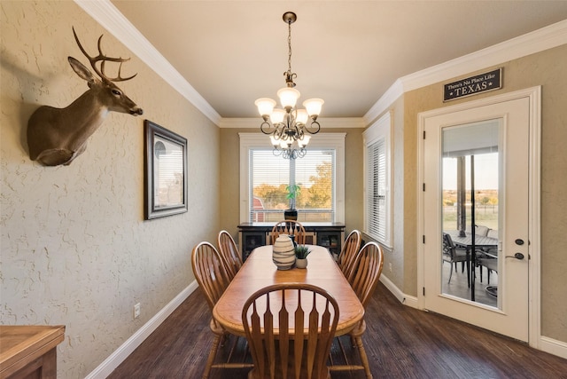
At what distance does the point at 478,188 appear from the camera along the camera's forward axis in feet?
8.08

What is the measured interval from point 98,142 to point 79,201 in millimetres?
448

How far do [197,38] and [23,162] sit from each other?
63.0 inches

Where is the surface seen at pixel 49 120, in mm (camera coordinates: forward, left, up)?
(1320, 1268, 374)

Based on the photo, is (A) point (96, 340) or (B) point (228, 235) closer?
(A) point (96, 340)

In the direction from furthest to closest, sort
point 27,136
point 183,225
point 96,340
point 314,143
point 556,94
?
point 314,143 > point 183,225 > point 556,94 > point 96,340 > point 27,136

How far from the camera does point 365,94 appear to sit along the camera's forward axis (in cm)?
341

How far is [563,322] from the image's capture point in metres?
2.02

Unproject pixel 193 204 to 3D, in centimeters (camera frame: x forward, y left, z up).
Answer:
(342, 126, -21)

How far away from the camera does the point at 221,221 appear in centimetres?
461

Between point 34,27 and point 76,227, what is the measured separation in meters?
1.15

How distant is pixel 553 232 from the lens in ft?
6.77

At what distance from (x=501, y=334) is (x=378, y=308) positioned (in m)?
1.10

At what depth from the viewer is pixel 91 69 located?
1724mm

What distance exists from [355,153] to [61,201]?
4.16 meters

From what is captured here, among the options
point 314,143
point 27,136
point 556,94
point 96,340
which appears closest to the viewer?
point 27,136

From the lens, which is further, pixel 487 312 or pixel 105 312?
pixel 487 312

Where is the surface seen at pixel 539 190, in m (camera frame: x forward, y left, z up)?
(2.11, -2.22, -0.01)

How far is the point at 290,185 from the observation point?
15.1 feet

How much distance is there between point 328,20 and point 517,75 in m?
1.83

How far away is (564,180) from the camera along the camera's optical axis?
6.63 feet

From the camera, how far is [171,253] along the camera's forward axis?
2.80 metres

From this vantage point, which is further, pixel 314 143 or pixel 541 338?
pixel 314 143
